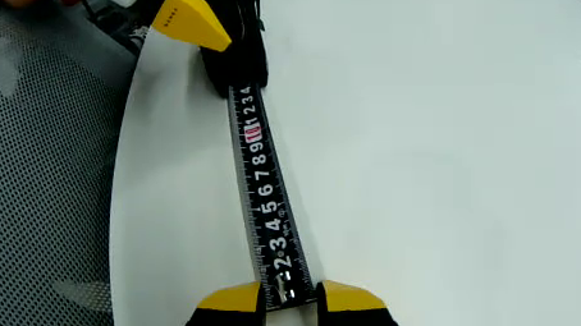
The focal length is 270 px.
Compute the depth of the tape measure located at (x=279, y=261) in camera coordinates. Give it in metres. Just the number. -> 0.121
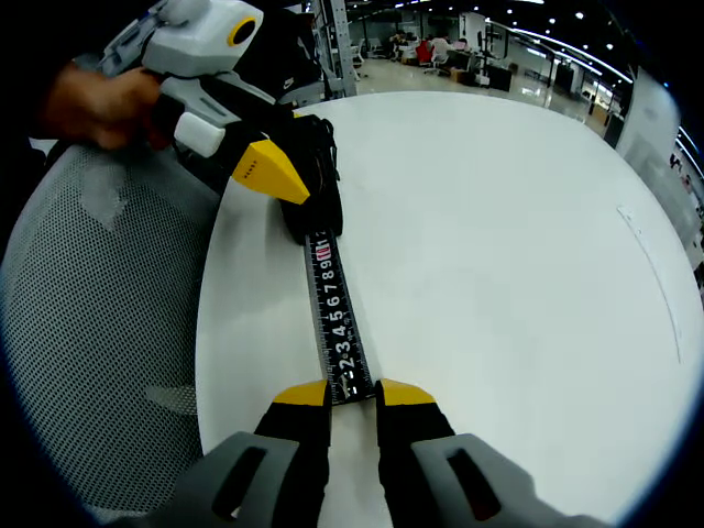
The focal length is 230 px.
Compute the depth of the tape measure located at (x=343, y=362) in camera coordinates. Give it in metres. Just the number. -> 0.120
